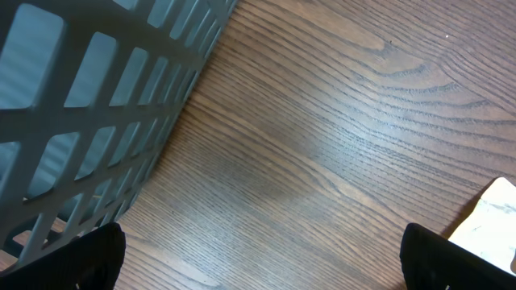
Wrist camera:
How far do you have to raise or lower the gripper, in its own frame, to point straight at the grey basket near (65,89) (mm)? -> up by 53 mm
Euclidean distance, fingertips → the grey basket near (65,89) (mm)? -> 79 mm
